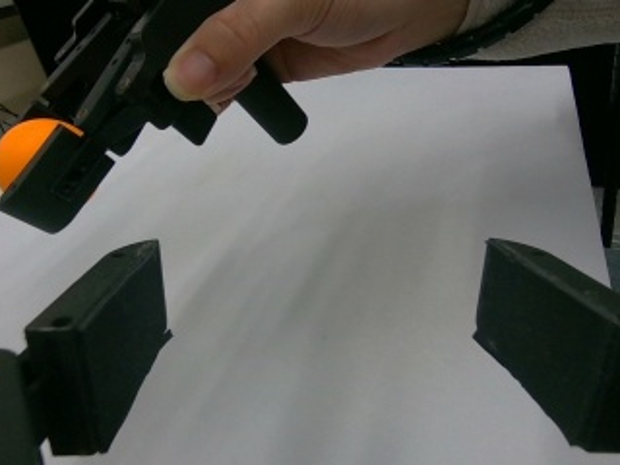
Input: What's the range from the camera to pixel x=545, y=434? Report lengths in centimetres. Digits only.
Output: 19.3
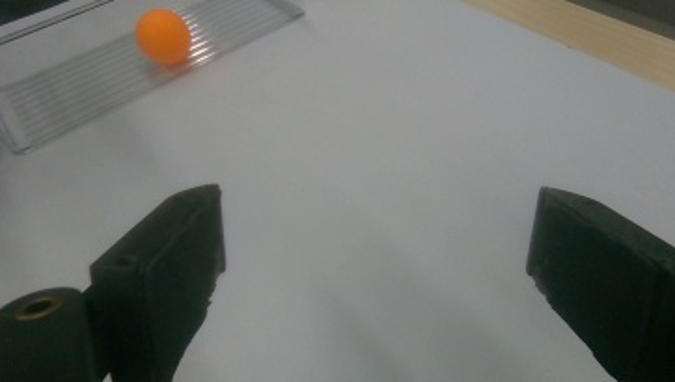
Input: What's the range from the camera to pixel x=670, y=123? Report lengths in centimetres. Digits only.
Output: 25.3
